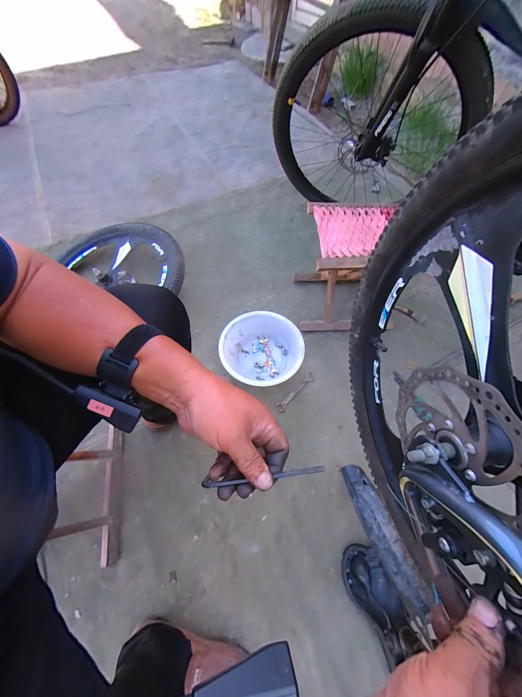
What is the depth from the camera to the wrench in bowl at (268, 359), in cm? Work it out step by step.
Edges: (261, 337), (273, 377)
Real size across the view ≈ 13.6 cm
Apparent size = √((273 - 261)² + (377 - 337)²) = 42 px
Focal length ≈ 250 px
Distance from the camera = focal length × real size / apparent size = 250 × 13.6 / 42 = 81.0 cm
